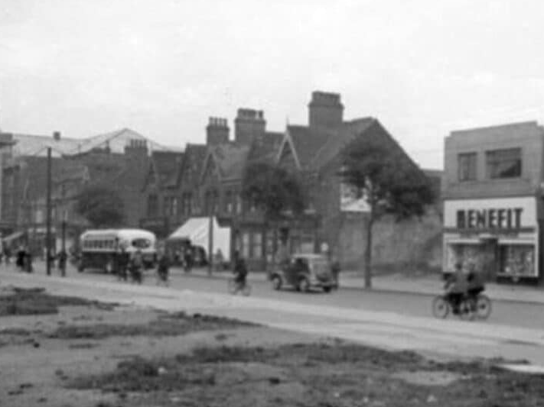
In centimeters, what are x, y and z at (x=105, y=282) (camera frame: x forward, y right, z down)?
(5165, -859, 408)

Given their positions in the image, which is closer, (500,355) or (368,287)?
(500,355)

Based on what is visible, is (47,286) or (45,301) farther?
(47,286)

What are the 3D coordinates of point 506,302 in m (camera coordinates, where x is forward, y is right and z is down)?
(41.16, 9.82, 4.14)

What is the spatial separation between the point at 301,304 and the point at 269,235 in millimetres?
38639

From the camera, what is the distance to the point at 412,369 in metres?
15.5

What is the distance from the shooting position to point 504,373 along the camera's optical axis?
1505 cm

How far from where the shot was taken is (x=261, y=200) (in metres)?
62.1

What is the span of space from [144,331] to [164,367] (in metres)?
6.85

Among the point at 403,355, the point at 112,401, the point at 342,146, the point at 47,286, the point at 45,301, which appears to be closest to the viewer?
the point at 112,401

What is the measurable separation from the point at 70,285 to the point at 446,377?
33.7m

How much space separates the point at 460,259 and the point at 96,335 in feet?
134

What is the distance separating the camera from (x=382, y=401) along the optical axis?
1191 cm

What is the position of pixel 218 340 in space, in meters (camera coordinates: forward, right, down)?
(19.56, -1.05, 2.70)

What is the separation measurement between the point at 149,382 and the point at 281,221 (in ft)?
178

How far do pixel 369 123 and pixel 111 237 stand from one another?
1969 centimetres

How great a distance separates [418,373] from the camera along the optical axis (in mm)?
14959

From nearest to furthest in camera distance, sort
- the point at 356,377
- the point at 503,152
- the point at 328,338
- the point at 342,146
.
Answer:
the point at 356,377 < the point at 328,338 < the point at 503,152 < the point at 342,146

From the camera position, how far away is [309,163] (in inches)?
2746

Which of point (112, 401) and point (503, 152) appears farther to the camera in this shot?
point (503, 152)

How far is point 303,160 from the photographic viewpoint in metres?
69.7

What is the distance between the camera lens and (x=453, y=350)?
19719mm

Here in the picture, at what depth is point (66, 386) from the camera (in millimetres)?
12683
